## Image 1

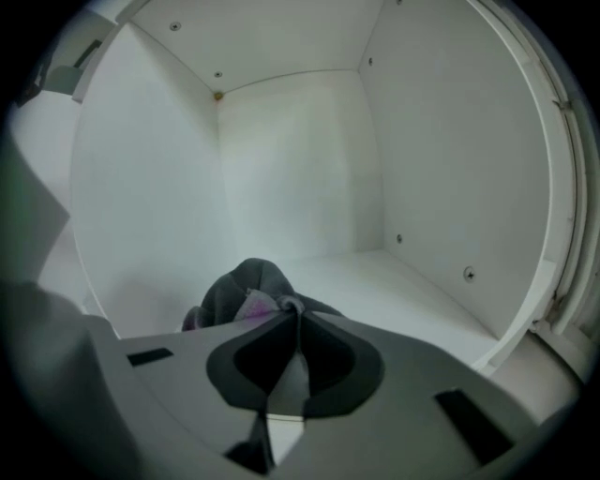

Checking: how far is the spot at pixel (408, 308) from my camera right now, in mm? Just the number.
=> 108
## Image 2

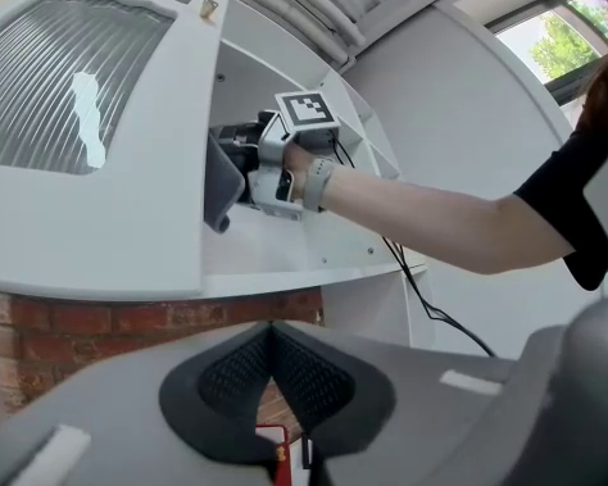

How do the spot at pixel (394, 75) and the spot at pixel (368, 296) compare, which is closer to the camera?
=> spot at pixel (368, 296)
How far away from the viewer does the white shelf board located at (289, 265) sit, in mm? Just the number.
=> 500
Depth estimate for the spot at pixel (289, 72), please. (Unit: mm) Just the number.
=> 496
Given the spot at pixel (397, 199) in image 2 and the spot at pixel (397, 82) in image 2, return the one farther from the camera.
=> spot at pixel (397, 82) in image 2
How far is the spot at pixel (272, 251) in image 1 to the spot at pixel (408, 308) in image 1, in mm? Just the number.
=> 242
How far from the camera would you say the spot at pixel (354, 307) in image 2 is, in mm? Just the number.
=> 467
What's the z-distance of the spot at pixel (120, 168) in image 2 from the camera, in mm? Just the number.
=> 69
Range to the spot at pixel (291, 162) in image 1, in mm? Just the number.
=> 239
